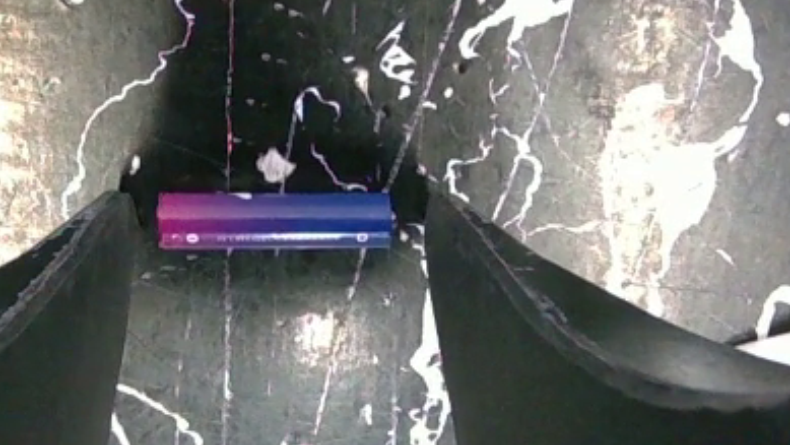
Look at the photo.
Distance from the fingertips to the purple battery @ (x=195, y=222): 1.6 centimeters.
